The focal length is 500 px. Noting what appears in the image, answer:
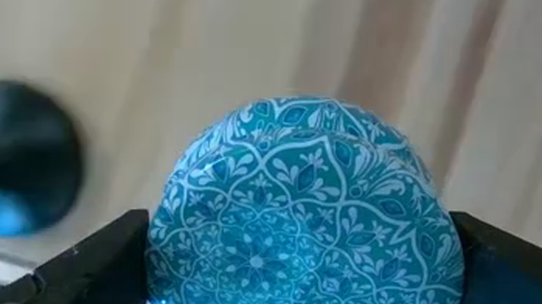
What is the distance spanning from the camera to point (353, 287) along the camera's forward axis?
0.093 metres

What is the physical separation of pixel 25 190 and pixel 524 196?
1.036 ft

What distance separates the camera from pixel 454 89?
0.347 metres

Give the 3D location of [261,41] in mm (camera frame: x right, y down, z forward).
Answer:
(-4, -45, 205)

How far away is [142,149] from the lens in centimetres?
21.7

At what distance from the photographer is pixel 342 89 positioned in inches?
13.91

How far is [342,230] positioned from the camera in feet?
0.297

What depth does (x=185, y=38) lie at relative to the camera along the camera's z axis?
0.207 meters

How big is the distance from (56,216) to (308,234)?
6.39 inches

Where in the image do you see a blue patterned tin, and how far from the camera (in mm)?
(303, 239), 92 mm

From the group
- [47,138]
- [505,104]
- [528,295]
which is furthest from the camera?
[505,104]

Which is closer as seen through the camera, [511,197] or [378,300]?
[378,300]

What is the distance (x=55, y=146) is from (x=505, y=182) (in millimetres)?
293

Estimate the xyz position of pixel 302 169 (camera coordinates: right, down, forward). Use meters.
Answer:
(0.005, 0.003, 0.089)

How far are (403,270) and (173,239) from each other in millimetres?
43

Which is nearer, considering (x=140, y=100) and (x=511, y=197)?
(x=140, y=100)

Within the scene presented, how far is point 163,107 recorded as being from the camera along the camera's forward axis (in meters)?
0.213

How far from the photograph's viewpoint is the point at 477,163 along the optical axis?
35.4cm
